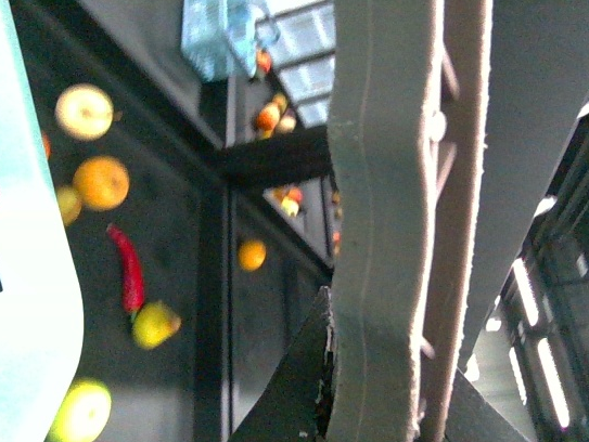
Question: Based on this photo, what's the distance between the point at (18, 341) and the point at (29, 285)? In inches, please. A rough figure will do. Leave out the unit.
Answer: 1

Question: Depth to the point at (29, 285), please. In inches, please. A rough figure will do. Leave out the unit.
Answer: 9

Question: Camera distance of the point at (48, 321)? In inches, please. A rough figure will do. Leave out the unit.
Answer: 10

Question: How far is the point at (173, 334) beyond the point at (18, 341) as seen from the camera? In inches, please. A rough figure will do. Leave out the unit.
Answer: 22

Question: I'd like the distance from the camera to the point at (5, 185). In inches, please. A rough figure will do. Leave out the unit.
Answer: 9

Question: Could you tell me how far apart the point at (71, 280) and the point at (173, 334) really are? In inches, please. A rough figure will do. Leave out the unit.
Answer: 23

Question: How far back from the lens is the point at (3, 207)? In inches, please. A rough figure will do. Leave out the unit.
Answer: 9

